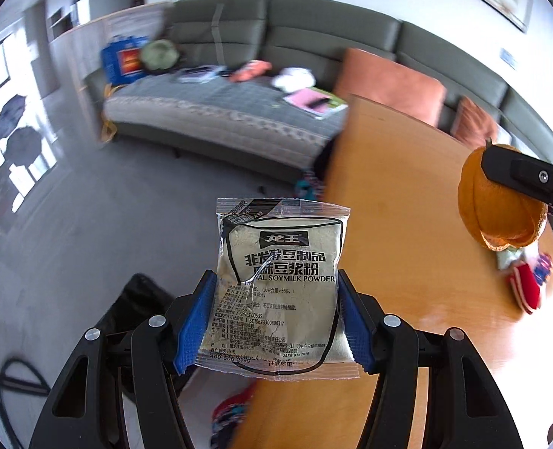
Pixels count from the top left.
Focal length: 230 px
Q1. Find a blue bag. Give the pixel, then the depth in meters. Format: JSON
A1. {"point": [124, 62], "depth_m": 0.96}

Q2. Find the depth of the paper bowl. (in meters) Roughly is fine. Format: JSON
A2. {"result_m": null}

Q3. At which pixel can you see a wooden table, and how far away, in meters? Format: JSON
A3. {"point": [407, 247], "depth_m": 0.23}

